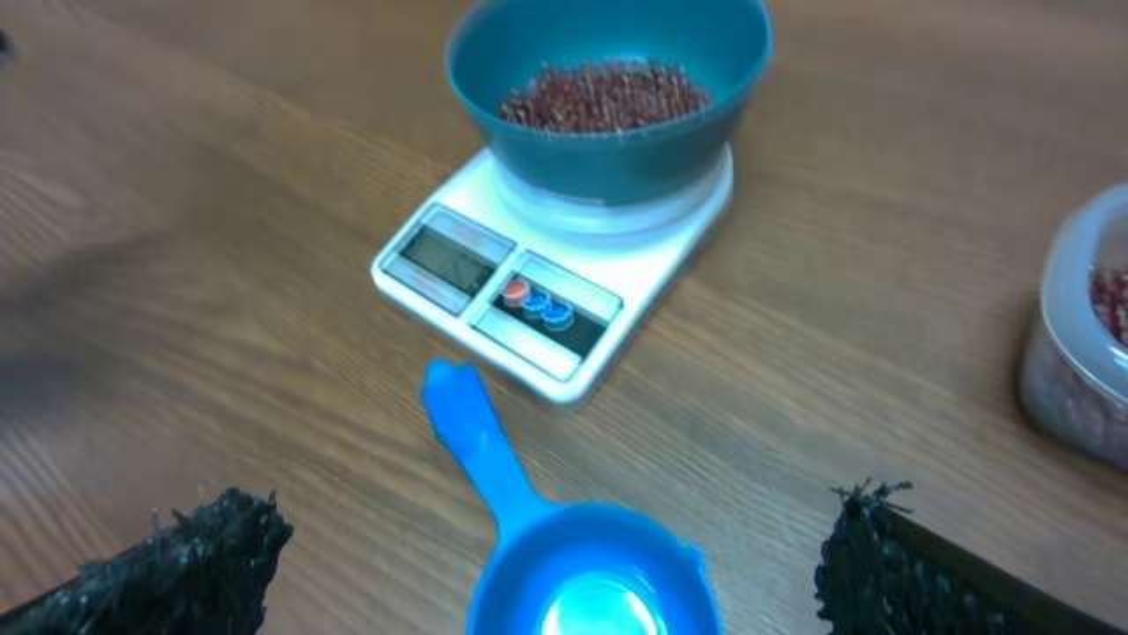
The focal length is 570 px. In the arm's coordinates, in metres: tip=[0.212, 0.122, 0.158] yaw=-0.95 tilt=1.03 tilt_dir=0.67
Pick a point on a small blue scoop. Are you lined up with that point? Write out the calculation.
Small blue scoop: pixel (593, 574)
Where the gripper would land if lowered vertically: (594, 631)
Gap right in the image ~ 0.001 m
Gap up in the image ~ 0.018 m
Image right, in the arm's axes = (cos(yaw), sin(yaw)) = (cos(-0.95), sin(-0.95)) = (0.582, -0.813)
Image up, in the arm's axes = (-sin(yaw), cos(yaw)) = (0.813, 0.582)
Move = gap right * image right + gap up * image up = 0.001 * (0.582, -0.813) + 0.018 * (0.813, 0.582) = (0.015, 0.010) m
New position = tip + move = (0.212, 0.122) + (0.015, 0.010) = (0.227, 0.132) m
Length of the move = sqrt(0.015**2 + 0.010**2) = 0.018 m
Lined up (within 0.02 m)? 0.018 < 0.02, so yes
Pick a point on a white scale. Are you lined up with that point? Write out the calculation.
White scale: pixel (534, 272)
Where the gripper would land if lowered vertically: (594, 631)
Gap right in the image ~ -0.027 m
Gap up in the image ~ 0.173 m
Image right, in the arm's axes = (cos(yaw), sin(yaw)) = (cos(-0.95), sin(-0.95)) = (0.582, -0.813)
Image up, in the arm's axes = (-sin(yaw), cos(yaw)) = (0.813, 0.582)
Move = gap right * image right + gap up * image up = -0.027 * (0.582, -0.813) + 0.173 * (0.813, 0.582) = (0.125, 0.123) m
New position = tip + move = (0.212, 0.122) + (0.125, 0.123) = (0.337, 0.245) m
Length of the move = sqrt(0.125**2 + 0.123**2) = 0.175 m
Lined up (within 0.02 m)? 0.175 >= 0.02, so no
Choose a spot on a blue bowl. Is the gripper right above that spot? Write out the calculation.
Blue bowl: pixel (617, 168)
Where the gripper would land if lowered vertically: (594, 631)
Gap right in the image ~ 0.019 m
Gap up in the image ~ 0.183 m
Image right, in the arm's axes = (cos(yaw), sin(yaw)) = (cos(-0.95), sin(-0.95)) = (0.582, -0.813)
Image up, in the arm's axes = (-sin(yaw), cos(yaw)) = (0.813, 0.582)
Move = gap right * image right + gap up * image up = 0.019 * (0.582, -0.813) + 0.183 * (0.813, 0.582) = (0.160, 0.091) m
New position = tip + move = (0.212, 0.122) + (0.160, 0.091) = (0.372, 0.213) m
Length of the move = sqrt(0.160**2 + 0.091**2) = 0.184 m
Lined up (within 0.02 m)? 0.184 >= 0.02, so no
